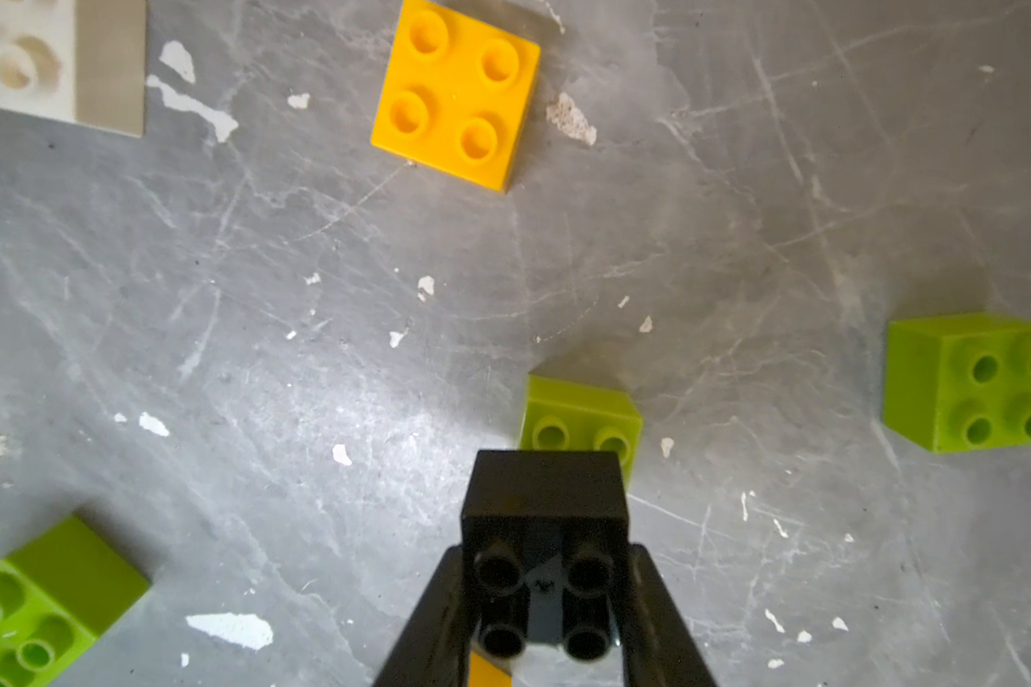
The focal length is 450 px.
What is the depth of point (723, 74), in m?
0.12
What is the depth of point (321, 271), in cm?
12.7
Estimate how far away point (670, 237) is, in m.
0.13
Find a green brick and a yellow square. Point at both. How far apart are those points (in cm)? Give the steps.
Green brick: pixel (974, 366), depth ≈ 12.1 cm
Yellow square: pixel (464, 69), depth ≈ 10.2 cm
Offset across the image ≈ 14.9 cm
Depth offset = 12.1 - 10.2 = 1.9 cm
Total distance = √(offset across the image² + depth offset²) = √(14.9² + 1.9²) = 15.0 cm
